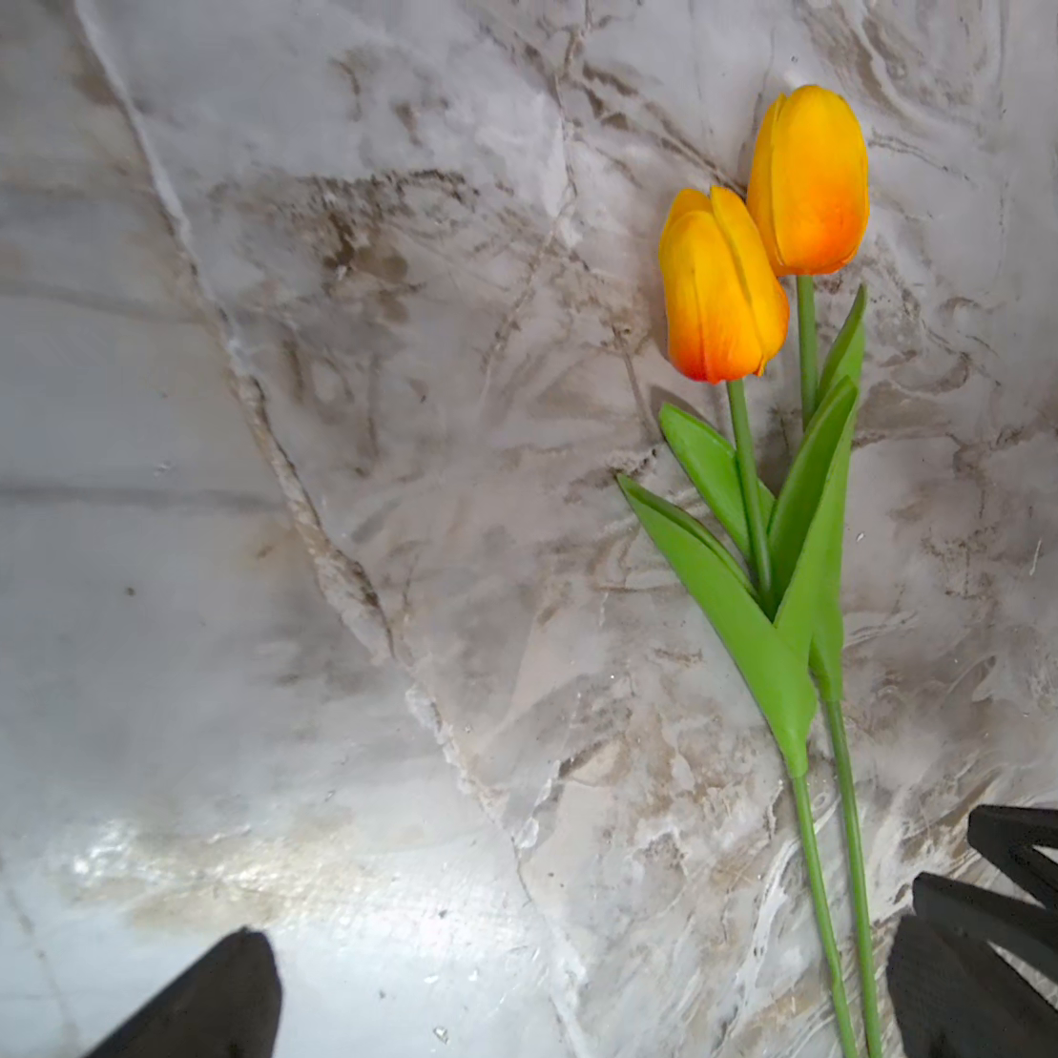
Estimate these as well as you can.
will need to grip the orange tulip located at column 725, row 300, how wide is it
2.9 centimeters.
